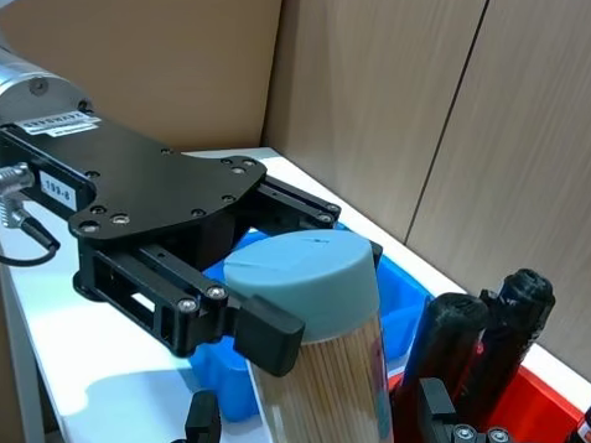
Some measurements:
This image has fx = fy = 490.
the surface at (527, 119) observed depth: 22 in.
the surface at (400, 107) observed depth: 27 in.
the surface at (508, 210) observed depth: 23 in.
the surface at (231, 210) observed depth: 7 in.
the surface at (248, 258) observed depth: 6 in.
